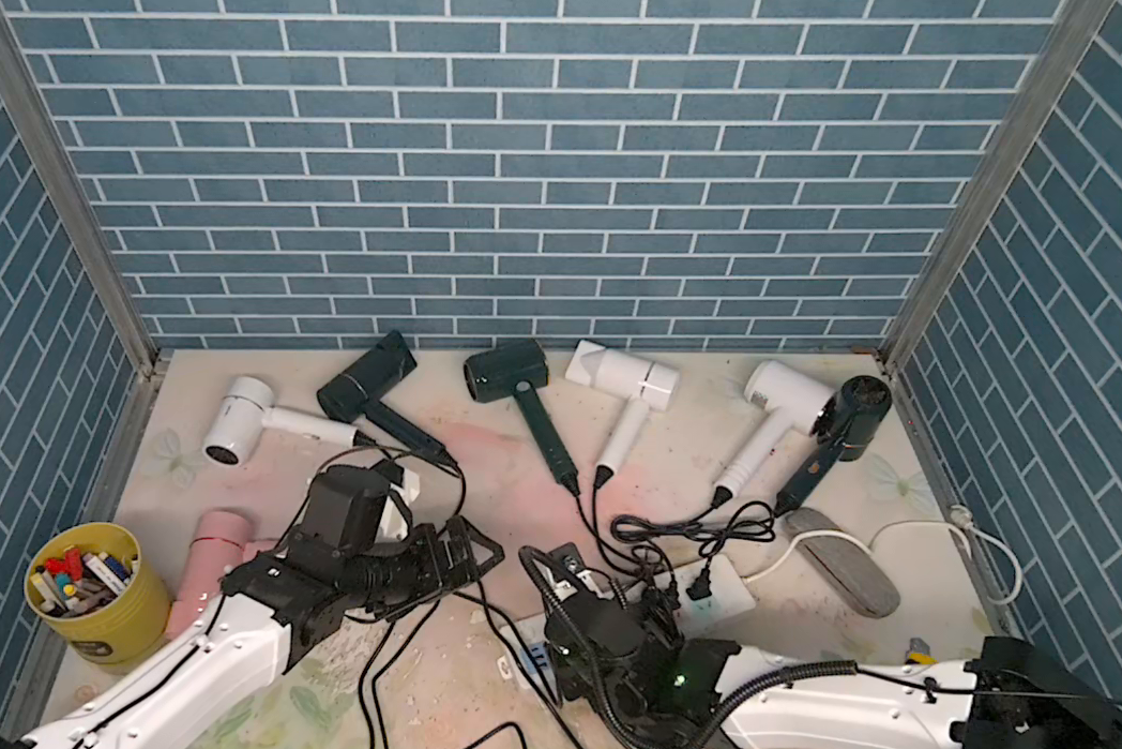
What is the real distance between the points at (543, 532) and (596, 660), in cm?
40.2
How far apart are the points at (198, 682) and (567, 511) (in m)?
0.614
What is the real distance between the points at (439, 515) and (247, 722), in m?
0.339
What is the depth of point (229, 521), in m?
0.983
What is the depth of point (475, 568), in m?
0.732
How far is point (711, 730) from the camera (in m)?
0.579
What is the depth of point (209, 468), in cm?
108.6
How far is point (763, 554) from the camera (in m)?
1.009
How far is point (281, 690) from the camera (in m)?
0.897
